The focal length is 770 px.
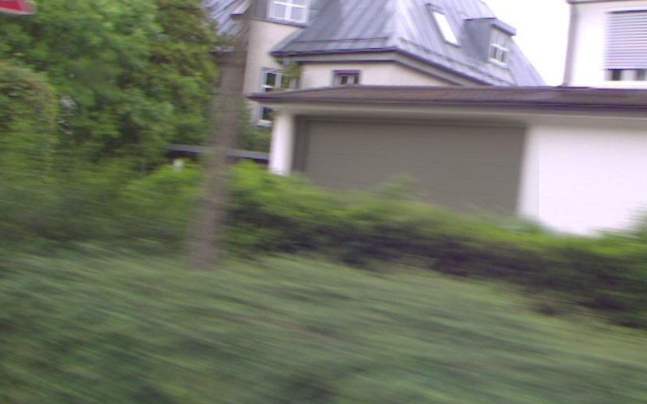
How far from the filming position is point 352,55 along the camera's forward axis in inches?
894

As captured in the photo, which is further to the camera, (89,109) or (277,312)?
(89,109)

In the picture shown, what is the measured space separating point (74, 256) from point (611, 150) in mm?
9352

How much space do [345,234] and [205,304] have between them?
363cm

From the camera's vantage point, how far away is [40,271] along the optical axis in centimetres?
488

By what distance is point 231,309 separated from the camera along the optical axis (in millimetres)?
3971

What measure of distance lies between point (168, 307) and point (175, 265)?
107cm

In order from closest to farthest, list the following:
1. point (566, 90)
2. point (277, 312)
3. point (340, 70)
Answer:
1. point (277, 312)
2. point (566, 90)
3. point (340, 70)

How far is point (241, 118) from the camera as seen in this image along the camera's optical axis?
4805mm

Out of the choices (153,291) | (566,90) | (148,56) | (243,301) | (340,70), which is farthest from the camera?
(340,70)

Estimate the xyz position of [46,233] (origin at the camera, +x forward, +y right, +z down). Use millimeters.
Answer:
(5533, -1804, 212)

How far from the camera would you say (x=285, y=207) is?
8.83 m

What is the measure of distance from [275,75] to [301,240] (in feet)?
56.6

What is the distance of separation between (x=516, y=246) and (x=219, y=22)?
79.0 feet

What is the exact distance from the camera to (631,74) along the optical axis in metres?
13.7

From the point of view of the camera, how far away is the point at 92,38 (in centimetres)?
1933

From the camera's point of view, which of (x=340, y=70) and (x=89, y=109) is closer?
(x=89, y=109)

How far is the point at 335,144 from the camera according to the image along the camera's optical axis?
17.1m

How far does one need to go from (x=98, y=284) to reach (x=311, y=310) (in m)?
1.42

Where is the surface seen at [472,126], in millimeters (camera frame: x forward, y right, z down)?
(14249, 2797, -1372)

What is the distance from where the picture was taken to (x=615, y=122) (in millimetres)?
12176

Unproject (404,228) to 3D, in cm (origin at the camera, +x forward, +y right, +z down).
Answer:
(730, 78, 24)
